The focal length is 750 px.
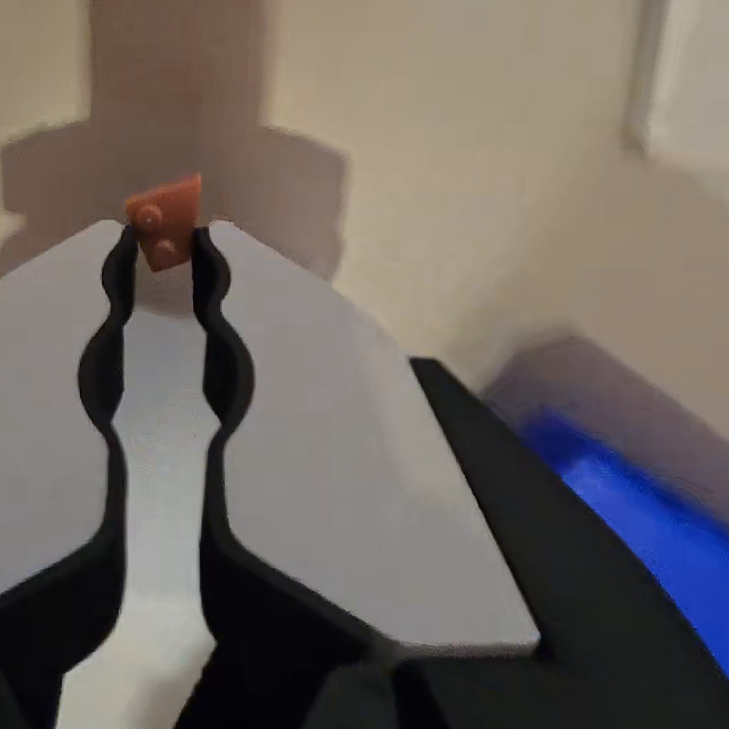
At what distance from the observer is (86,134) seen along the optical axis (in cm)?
19.2

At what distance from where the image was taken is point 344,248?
8.73 inches

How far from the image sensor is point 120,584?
7.4 cm

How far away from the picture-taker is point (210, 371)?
0.107 meters

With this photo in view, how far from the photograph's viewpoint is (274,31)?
0.196 meters

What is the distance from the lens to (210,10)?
190mm

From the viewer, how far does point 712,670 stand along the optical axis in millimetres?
76

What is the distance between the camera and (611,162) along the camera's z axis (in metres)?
0.232

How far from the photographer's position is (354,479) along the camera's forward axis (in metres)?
0.083
